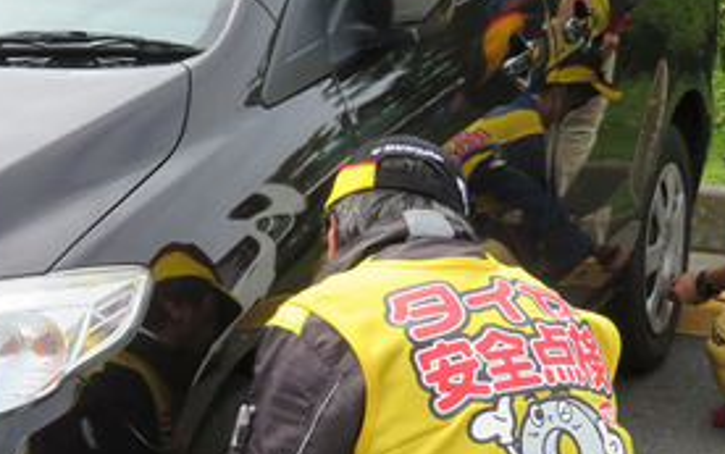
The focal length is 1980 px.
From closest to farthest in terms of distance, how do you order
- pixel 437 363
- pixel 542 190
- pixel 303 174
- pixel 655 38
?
pixel 437 363 → pixel 303 174 → pixel 542 190 → pixel 655 38

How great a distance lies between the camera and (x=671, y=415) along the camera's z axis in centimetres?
546

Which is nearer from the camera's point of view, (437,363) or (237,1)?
(437,363)

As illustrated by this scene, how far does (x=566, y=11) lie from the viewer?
4531mm

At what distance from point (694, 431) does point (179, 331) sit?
2798mm

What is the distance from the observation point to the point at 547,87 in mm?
4374

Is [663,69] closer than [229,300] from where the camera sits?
No

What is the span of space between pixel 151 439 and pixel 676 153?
10.7 feet

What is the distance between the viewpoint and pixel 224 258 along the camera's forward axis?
2.95 metres

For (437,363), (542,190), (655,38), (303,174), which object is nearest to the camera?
(437,363)

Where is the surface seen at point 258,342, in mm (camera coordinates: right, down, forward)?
(-159, 177, 3014)

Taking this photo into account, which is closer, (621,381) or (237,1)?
(237,1)

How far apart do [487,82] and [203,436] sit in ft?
4.55

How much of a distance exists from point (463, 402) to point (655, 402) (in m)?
2.99

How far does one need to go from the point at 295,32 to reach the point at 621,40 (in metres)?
1.75

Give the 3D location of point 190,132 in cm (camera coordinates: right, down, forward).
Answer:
(-26, -14, 301)

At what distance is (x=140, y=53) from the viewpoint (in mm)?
3129

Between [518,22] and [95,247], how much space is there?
5.73 ft

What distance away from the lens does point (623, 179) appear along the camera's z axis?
5053 millimetres

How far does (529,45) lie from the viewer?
4.27m

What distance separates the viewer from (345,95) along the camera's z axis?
11.3 ft

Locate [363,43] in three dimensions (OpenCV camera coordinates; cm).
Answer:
(0, -33, 353)

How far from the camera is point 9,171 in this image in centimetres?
274
